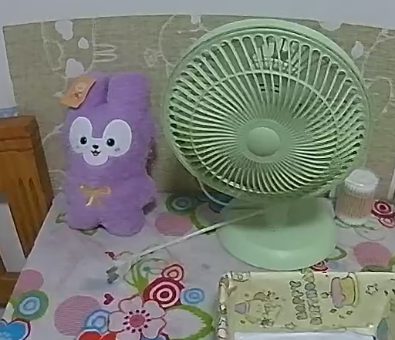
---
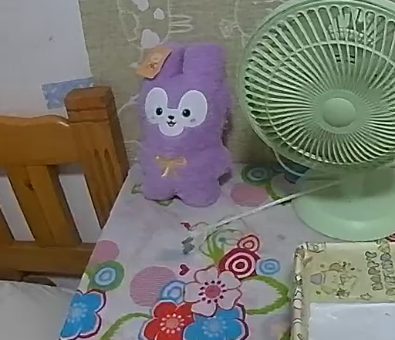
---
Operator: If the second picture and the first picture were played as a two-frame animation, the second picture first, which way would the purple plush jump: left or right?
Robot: left
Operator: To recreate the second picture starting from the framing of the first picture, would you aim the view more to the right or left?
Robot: left
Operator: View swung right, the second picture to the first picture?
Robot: yes
